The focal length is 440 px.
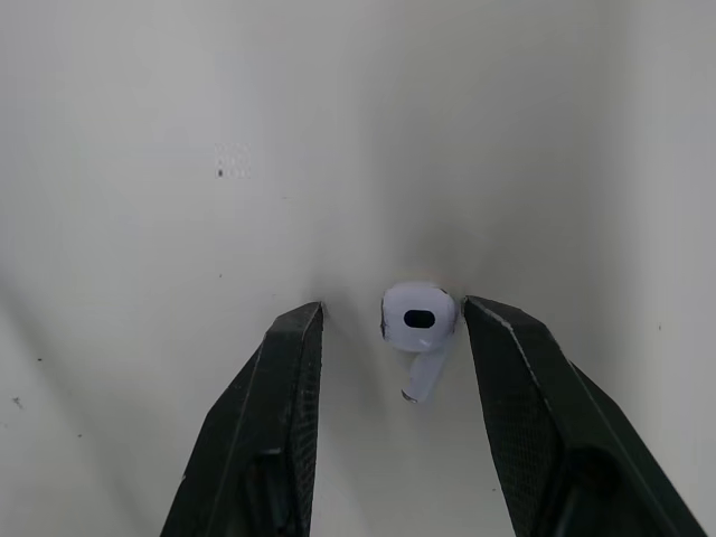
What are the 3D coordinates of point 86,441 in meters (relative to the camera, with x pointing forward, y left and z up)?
(0.121, 0.077, -0.048)

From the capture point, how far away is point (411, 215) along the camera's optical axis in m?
0.094

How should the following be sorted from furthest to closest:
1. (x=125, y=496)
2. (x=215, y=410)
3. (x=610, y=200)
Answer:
(x=125, y=496)
(x=610, y=200)
(x=215, y=410)

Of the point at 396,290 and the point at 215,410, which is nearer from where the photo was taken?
the point at 215,410

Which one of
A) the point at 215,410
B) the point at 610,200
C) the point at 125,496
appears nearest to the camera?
the point at 215,410

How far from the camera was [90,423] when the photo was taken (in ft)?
0.391

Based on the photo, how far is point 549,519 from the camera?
64mm

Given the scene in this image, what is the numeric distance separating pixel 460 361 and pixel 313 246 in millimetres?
44

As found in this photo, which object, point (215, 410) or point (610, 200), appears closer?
point (215, 410)

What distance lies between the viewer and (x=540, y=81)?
0.276 feet

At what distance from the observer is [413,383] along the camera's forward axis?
0.106m

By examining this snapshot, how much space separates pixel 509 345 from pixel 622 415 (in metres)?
0.019

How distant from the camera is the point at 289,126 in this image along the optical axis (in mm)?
89

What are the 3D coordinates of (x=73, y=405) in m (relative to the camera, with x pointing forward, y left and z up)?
(0.117, 0.078, -0.037)

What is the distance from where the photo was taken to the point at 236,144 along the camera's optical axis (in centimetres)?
9.0

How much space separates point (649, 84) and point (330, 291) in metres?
0.078

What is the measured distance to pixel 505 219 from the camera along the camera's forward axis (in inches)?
3.68

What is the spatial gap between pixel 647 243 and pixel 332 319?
7.2cm

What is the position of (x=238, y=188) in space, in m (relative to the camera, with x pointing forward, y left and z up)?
(0.093, 0.026, 0.017)

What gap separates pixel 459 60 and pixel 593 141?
0.105ft

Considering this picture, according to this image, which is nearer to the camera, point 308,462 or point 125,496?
point 308,462

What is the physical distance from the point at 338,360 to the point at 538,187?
0.197ft

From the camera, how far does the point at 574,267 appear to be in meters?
0.097
